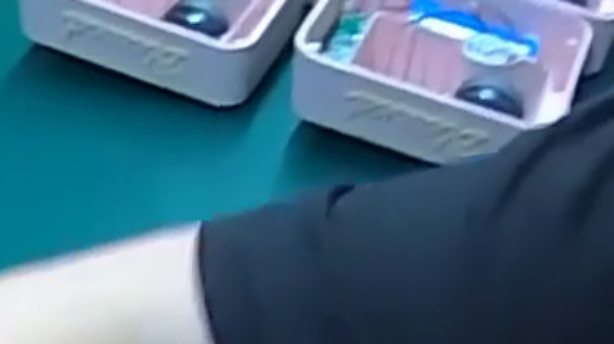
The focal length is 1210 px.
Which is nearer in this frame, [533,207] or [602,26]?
[533,207]

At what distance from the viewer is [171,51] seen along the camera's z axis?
58.4cm

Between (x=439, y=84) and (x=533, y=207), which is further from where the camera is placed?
(x=439, y=84)

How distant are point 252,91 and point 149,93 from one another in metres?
0.05

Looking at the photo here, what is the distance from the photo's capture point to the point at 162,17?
0.59 m

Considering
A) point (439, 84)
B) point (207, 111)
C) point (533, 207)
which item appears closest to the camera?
point (533, 207)

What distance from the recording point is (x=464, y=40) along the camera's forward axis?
0.57m

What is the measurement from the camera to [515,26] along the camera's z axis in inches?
23.23

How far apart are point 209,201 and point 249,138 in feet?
0.12

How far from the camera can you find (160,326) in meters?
0.26

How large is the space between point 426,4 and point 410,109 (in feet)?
0.24

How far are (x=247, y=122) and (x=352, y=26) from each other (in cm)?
7.0

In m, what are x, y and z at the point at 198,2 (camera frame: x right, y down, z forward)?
(-0.052, -0.082, 0.596)

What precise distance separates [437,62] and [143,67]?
0.478 feet

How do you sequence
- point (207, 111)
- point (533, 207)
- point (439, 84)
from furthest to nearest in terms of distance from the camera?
1. point (207, 111)
2. point (439, 84)
3. point (533, 207)

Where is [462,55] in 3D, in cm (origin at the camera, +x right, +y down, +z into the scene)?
(7.2, -5.4, 56.0)

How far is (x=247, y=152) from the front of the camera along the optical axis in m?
0.60

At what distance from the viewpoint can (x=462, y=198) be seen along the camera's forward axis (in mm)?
256

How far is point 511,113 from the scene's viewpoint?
0.54 m

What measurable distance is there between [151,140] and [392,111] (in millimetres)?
131

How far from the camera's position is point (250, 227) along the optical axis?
279mm

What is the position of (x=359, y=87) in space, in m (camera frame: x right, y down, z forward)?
(0.023, -0.037, 0.540)
